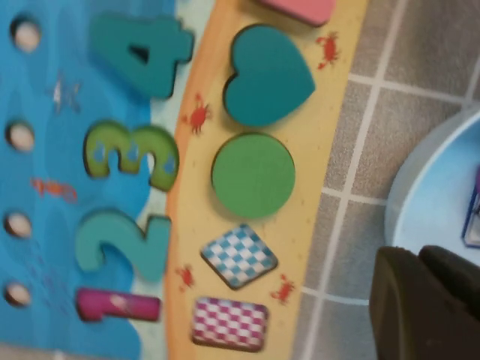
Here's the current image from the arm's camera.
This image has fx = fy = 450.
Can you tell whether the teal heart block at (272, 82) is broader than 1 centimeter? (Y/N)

Y

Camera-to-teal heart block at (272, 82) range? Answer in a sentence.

The teal heart block at (272, 82) sits 17.0 centimeters from the camera.

